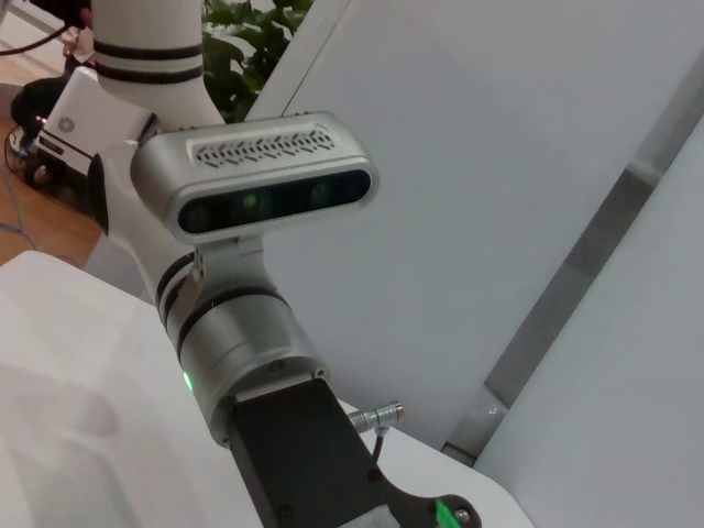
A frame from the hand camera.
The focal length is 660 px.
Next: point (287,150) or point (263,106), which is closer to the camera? point (287,150)
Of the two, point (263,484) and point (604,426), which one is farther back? point (604,426)
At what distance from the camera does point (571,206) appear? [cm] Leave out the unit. 87.2
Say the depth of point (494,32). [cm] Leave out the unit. 77.8
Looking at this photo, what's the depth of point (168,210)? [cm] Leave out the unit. 24.2
